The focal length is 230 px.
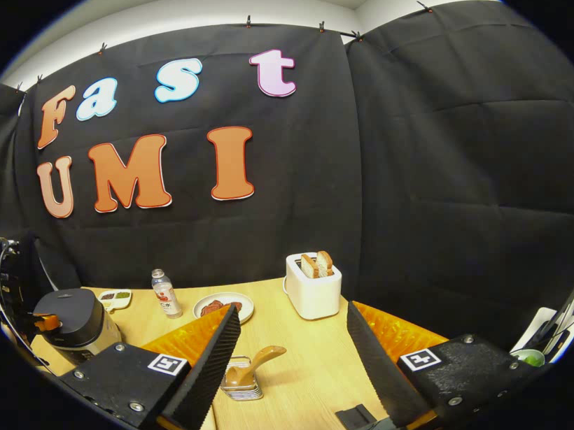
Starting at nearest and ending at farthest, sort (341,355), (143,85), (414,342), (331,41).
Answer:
(414,342), (341,355), (143,85), (331,41)

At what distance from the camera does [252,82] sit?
0.758 meters

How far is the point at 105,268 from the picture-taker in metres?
0.755

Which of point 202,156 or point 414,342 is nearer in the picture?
point 414,342

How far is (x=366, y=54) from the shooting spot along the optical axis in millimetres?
752

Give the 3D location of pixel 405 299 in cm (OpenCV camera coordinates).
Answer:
(48.8, 40.2, 77.3)

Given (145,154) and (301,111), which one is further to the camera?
(301,111)

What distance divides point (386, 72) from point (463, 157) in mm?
529

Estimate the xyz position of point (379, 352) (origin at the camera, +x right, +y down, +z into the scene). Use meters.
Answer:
(0.044, 0.076, 0.082)

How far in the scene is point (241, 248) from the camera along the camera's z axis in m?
0.907

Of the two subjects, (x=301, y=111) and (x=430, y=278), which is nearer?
(x=430, y=278)

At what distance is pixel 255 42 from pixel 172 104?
494mm

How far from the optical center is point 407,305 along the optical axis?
76.5 centimetres

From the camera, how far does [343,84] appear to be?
85.2 cm

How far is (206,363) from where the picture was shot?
3.09 inches

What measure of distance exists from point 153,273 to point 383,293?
0.918m

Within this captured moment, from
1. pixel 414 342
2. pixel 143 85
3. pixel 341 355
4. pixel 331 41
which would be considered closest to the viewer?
pixel 414 342

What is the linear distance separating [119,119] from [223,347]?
0.990 metres

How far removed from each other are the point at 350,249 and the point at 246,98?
2.941 feet

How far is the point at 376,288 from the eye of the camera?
922 millimetres

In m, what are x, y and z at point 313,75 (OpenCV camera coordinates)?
(0.119, -0.701, 0.812)

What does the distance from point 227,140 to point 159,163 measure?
28.5 centimetres

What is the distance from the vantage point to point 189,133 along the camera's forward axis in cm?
74.5
